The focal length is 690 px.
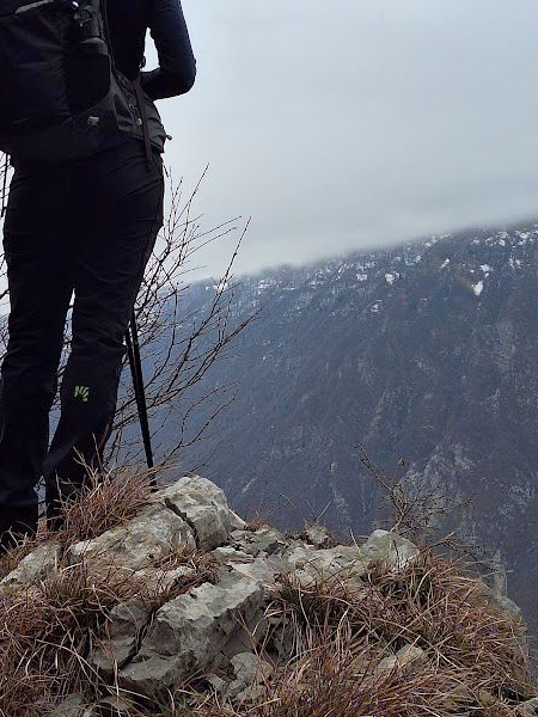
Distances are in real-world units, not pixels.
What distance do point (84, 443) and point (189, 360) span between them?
2856mm

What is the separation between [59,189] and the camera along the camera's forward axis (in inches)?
132

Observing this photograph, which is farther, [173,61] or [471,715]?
[173,61]

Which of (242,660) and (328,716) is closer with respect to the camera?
(328,716)

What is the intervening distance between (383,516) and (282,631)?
2.39m

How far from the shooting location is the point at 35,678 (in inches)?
111

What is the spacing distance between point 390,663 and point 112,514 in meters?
1.57

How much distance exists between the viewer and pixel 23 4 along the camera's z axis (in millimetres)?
2763

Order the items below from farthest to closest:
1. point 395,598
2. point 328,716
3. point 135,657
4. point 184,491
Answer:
point 184,491, point 395,598, point 135,657, point 328,716

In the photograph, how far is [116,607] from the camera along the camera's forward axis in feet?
9.81

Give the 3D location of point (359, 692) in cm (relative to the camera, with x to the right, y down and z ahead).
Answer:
(30, 112, 243)

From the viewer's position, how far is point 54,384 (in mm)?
3749

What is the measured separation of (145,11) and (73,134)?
78cm

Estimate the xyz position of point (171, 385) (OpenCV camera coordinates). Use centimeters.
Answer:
(-94, 25, 664)

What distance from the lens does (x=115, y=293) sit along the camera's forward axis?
3.60 m

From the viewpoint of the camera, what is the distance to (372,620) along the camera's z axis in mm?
3142

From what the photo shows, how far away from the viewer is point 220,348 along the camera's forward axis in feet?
21.3

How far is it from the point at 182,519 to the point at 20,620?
3.43 ft

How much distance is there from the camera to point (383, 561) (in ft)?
11.8

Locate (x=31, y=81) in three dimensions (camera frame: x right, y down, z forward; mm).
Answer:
(-1023, -1191, 2842)

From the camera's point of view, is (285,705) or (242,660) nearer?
(285,705)

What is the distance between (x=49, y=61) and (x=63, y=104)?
0.19 metres

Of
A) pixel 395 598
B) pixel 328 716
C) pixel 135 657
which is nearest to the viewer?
pixel 328 716
